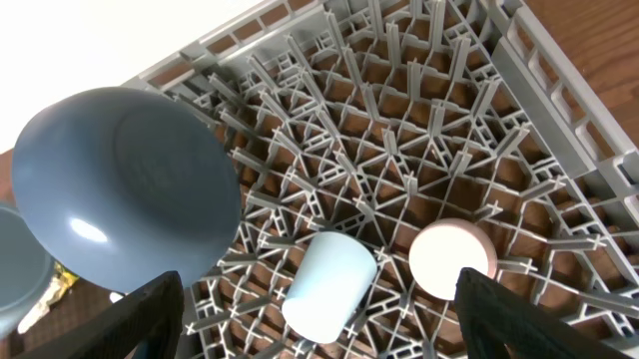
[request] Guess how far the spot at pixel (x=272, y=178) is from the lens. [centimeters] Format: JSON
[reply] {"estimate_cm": 43.8}
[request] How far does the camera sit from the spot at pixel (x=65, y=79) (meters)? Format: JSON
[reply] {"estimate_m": 0.498}
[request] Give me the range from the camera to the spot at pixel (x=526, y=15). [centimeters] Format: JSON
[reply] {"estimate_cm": 29.7}
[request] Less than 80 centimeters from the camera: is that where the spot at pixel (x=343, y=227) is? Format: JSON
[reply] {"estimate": true}
